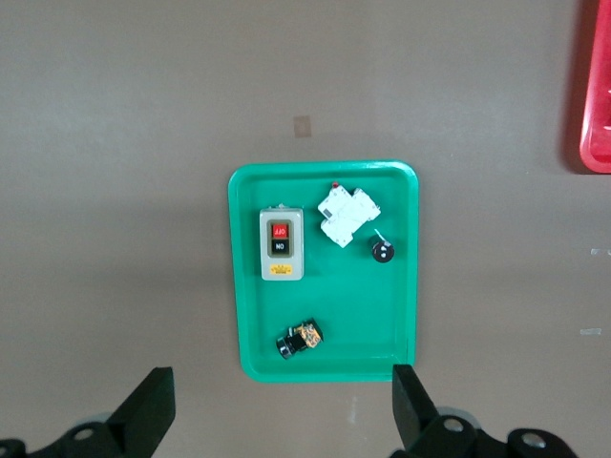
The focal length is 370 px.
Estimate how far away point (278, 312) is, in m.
0.579
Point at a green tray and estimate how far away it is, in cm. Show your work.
Position in the image: (359, 300)
Opposite edges: (322, 162), (326, 380)
Apparent size = sqrt((326 - 322)^2 + (380 - 162)^2) = 218 px
True size ≈ 33.1 cm
Depth = focal length * true size / apparent size = 370 * 33.1 / 218 = 56.2 cm
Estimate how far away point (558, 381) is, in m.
0.587
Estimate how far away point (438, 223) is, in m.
0.547
